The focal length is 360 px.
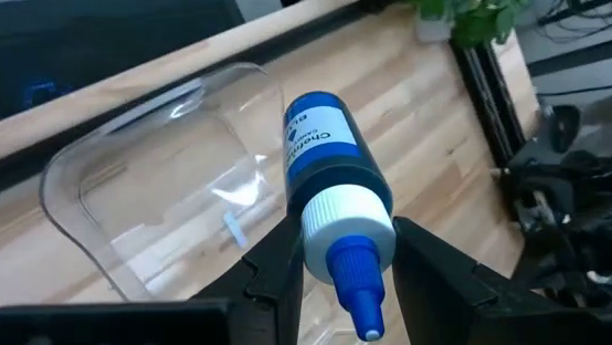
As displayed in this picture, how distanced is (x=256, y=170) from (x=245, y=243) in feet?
0.248

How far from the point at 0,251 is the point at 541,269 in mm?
513

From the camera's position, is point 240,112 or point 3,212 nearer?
point 3,212

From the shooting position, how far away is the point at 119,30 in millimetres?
601

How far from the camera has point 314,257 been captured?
0.314ft

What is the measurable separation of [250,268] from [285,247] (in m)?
0.012

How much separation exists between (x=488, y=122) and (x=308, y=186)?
0.552 metres

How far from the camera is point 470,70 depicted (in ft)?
1.788

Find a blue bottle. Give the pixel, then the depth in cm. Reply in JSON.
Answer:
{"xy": [333, 187], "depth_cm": 10.6}

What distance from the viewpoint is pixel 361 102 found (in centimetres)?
44.9

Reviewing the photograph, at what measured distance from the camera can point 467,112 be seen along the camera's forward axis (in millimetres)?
554

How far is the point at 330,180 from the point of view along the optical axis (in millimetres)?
110

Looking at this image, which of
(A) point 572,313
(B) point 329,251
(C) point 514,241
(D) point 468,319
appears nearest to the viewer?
(A) point 572,313

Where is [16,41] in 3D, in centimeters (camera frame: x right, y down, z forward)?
(-42.9, -19.4, 54.9)

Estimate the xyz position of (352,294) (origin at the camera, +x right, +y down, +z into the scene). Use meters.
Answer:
(0.011, 0.028, 0.082)

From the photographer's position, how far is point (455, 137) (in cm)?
53.6

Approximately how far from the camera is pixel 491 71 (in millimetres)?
567

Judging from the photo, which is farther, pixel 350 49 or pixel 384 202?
pixel 350 49
